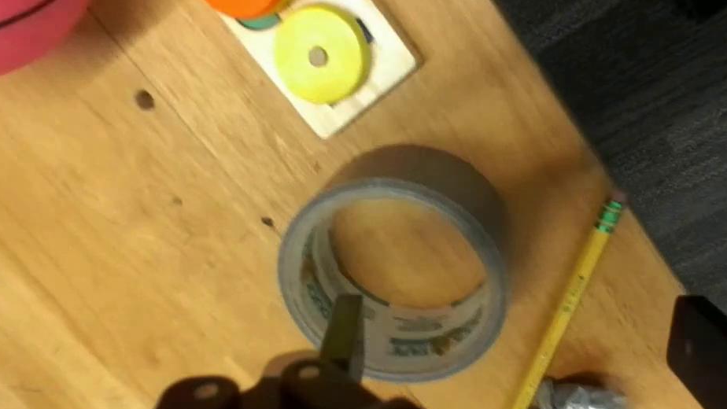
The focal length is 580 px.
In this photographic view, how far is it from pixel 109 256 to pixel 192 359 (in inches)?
2.84

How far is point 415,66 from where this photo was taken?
23.8 centimetres

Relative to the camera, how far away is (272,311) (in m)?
0.307

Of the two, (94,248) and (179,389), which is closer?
(179,389)

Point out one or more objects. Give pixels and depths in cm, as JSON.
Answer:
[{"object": "long yellow pencil", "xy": [562, 318], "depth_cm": 25.0}]

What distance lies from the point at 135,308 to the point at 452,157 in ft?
0.650

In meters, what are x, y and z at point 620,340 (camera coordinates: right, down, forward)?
(0.119, 0.063, 0.255)

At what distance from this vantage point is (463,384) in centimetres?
29.1

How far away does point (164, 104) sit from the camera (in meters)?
0.279

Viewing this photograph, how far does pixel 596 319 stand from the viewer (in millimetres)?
254

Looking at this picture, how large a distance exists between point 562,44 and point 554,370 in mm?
921

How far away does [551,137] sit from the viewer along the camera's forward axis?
237 millimetres

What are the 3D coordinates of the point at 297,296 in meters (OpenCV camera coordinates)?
(-0.027, 0.038, 0.242)

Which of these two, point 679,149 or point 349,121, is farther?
point 679,149

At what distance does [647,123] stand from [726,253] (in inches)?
13.07

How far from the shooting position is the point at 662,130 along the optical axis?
107.0cm

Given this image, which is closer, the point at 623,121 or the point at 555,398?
the point at 555,398

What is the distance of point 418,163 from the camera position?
9.25 inches
